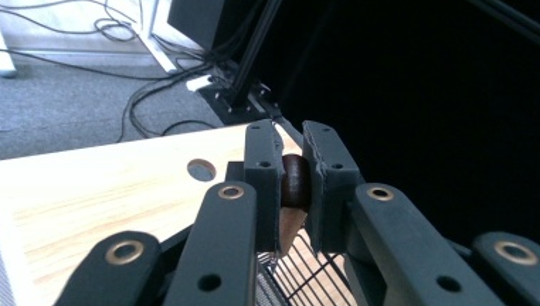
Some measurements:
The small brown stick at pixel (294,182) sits 0.3 feet from the camera.
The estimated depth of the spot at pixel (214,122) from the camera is 5.5 feet.
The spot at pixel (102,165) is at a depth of 1.4 feet.
